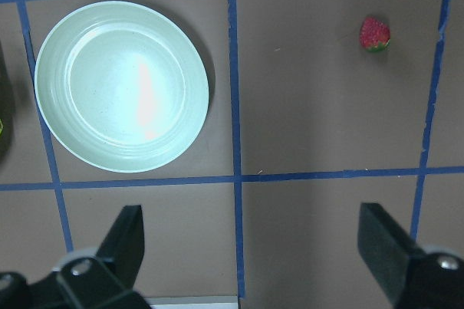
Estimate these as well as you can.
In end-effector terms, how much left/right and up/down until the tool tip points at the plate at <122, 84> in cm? 14.0 centimetres to the left; 2.9 centimetres up
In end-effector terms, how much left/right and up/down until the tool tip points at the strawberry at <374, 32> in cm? 14.5 centimetres to the right; 8.8 centimetres up
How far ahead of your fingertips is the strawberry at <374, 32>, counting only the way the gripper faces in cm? roughly 25.5 centimetres
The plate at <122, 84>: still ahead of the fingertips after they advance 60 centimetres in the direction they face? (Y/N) N
